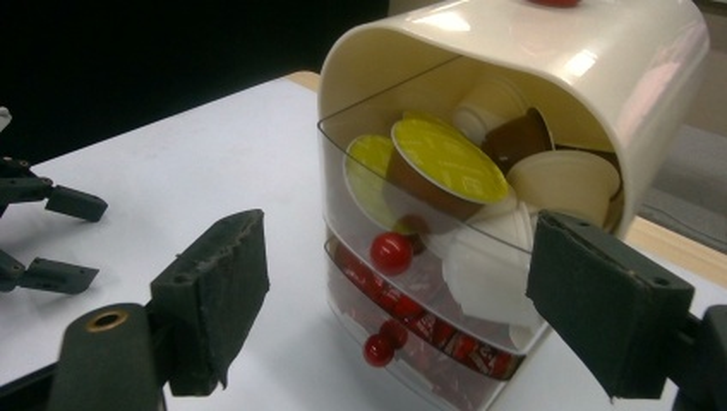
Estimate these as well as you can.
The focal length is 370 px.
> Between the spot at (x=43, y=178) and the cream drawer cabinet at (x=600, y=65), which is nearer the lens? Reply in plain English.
Between the spot at (x=43, y=178) and the cream drawer cabinet at (x=600, y=65), the nearer to the camera turns out to be the cream drawer cabinet at (x=600, y=65).
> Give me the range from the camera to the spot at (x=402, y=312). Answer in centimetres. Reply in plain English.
From where the picture was taken, the spot at (x=402, y=312) is about 18.3 cm away.
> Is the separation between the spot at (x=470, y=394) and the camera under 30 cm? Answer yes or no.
yes
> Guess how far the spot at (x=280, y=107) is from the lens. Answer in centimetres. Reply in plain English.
In camera coordinates, the spot at (x=280, y=107) has a depth of 50.6 cm.
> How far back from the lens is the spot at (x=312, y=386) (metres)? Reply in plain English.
From where the picture was taken, the spot at (x=312, y=386) is about 0.238 m away.
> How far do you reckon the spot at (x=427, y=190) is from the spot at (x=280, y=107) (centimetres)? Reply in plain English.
The direct distance between the spot at (x=427, y=190) and the spot at (x=280, y=107) works out to 40.0 cm.
